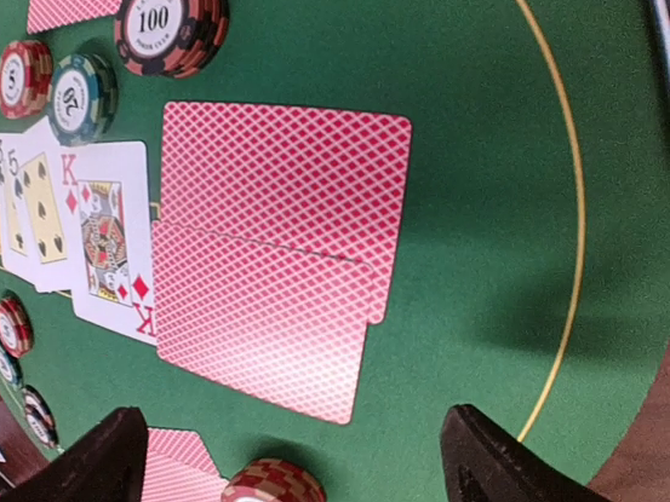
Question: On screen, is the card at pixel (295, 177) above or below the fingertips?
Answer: The card at pixel (295, 177) appears above the fingertips in the picture.

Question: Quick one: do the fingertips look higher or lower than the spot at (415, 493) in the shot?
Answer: The fingertips are higher in the shot.

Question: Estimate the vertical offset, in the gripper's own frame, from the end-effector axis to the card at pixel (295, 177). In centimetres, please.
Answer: It's 5 cm up.

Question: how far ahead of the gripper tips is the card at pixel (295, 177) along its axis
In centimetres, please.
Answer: The card at pixel (295, 177) is 6 cm ahead.

